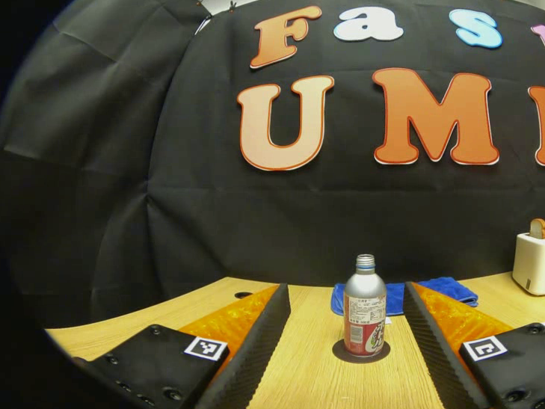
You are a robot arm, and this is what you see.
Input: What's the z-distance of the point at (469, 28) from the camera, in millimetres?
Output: I'd estimate 368 millimetres.
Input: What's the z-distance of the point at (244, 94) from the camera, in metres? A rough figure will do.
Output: It's about 0.66 metres away.
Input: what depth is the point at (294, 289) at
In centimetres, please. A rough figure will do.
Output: Approximately 61 centimetres.
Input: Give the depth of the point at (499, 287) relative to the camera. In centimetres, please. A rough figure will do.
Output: The depth is 36 centimetres.
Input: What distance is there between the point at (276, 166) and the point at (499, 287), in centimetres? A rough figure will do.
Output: Straight line: 70 centimetres.
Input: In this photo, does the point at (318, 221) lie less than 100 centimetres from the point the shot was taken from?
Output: yep
